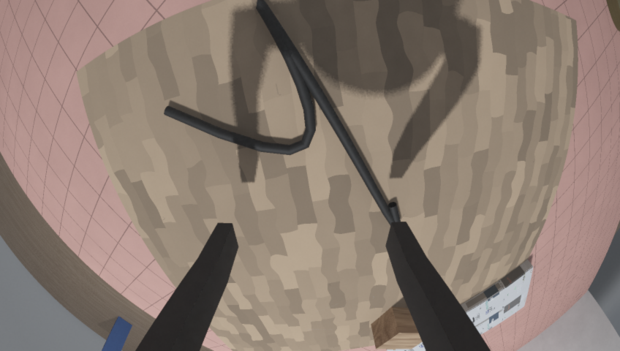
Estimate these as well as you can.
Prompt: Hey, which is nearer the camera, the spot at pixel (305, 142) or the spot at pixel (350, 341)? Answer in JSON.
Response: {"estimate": "spot at pixel (305, 142)"}

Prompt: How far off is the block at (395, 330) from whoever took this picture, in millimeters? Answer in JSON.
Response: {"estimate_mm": 186}

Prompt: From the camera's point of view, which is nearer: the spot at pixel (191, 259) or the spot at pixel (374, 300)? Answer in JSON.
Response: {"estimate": "spot at pixel (191, 259)"}

